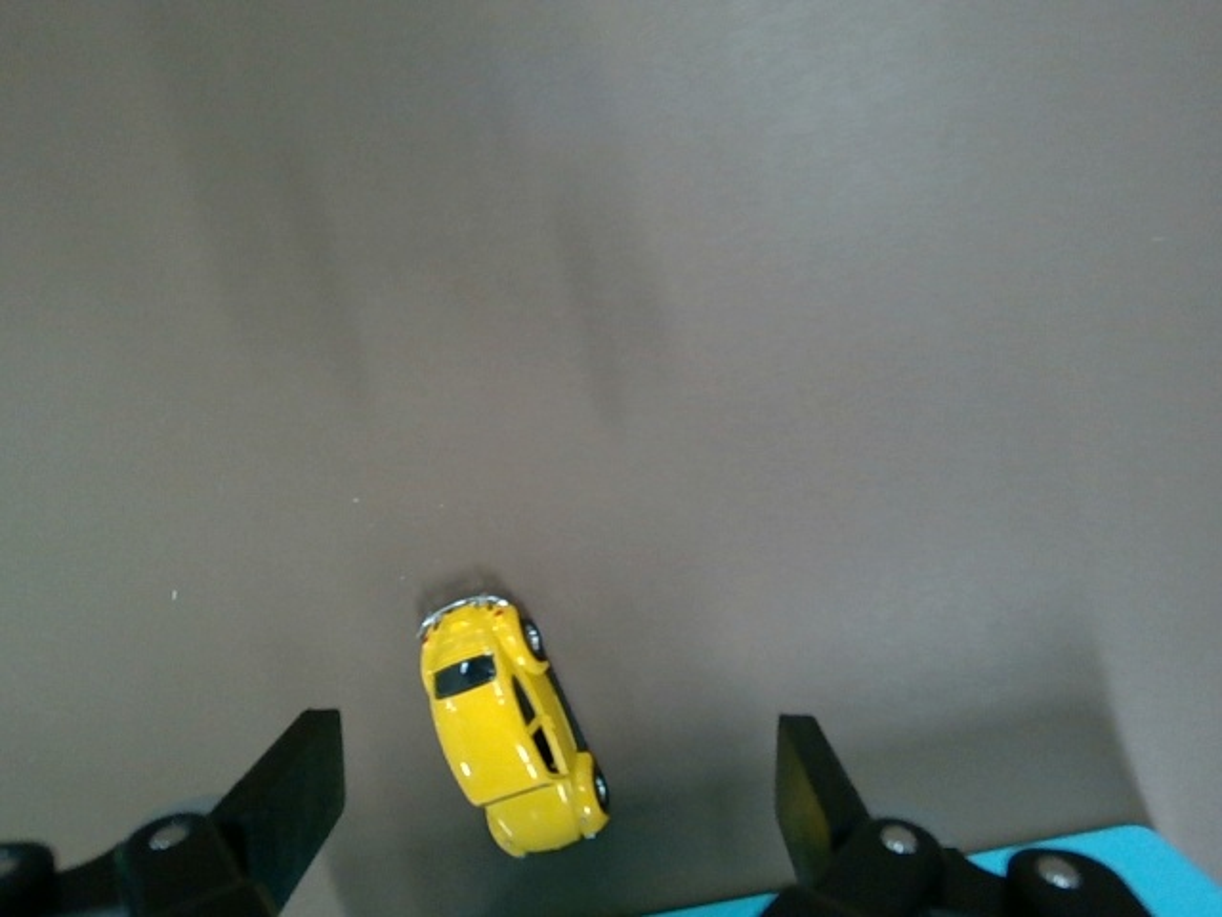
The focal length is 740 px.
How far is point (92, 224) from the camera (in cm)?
29.5
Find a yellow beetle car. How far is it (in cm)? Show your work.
Position in the image: (508, 721)
Edge pixels: (450, 605), (560, 846)
Apparent size = sqrt((560 - 450)^2 + (846 - 605)^2) = 265 px
Physical size: about 10.3 cm
Depth = focal length * physical size / apparent size = 740 * 10.3 / 265 = 28.8 cm
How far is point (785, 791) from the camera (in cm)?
13.9
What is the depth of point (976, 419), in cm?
26.5
